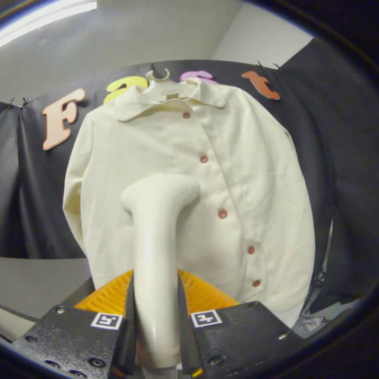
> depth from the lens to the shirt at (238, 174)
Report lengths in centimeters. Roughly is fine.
I'd say 28 cm.
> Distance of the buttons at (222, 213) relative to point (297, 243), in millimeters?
Best guess: 167 mm.
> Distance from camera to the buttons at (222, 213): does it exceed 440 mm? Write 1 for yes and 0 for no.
0
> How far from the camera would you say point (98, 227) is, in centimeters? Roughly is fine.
It's 23 cm away.
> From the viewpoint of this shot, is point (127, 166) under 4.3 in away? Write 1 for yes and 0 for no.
0
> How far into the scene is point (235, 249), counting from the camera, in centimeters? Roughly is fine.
The depth is 23 cm.
